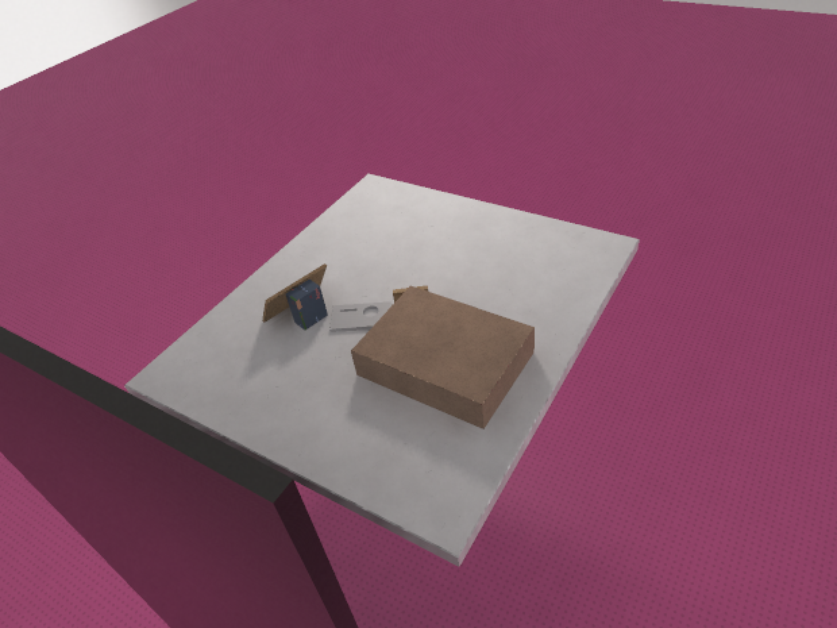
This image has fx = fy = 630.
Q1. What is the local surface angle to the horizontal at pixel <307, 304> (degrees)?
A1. 89

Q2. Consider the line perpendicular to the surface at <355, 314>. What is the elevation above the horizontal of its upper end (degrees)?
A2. 89

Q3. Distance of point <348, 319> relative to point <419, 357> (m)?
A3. 0.218

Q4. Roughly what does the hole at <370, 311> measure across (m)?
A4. 0.030

